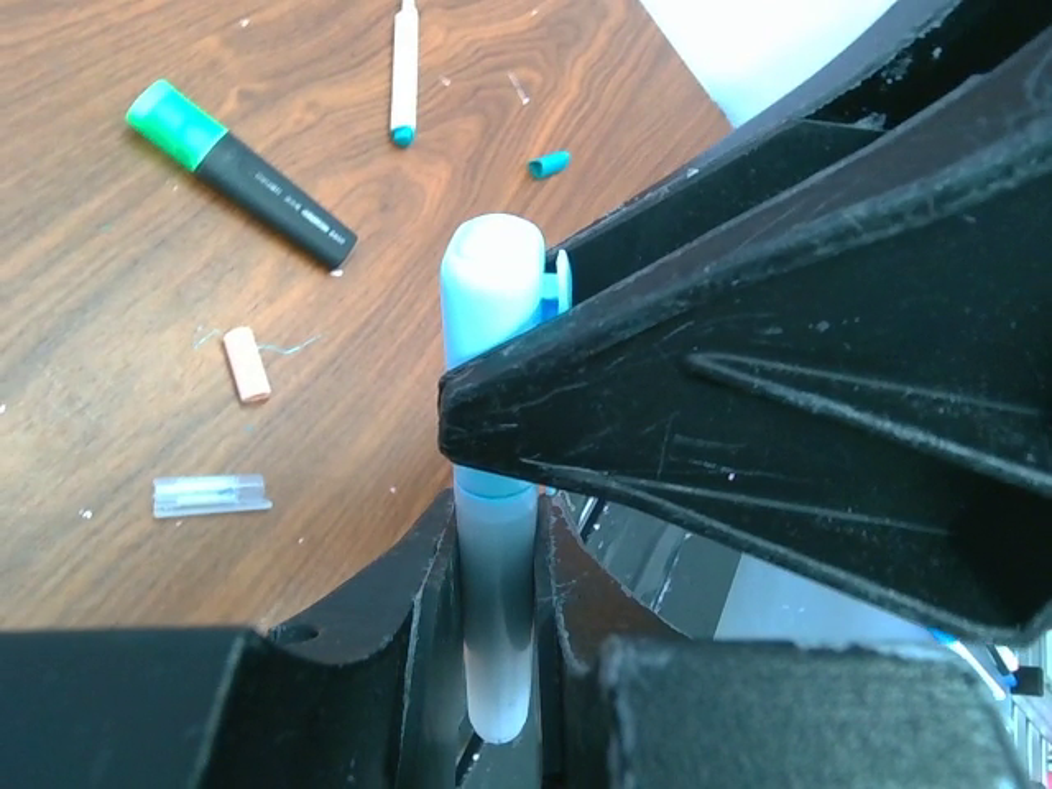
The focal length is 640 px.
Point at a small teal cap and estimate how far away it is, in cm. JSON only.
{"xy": [553, 163], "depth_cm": 42.6}
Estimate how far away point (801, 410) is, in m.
0.078
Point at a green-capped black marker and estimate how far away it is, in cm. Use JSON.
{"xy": [161, 114], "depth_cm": 27.1}
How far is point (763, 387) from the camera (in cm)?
7.7
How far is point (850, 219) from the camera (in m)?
0.065
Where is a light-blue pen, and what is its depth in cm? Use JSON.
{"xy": [498, 291], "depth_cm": 8.7}
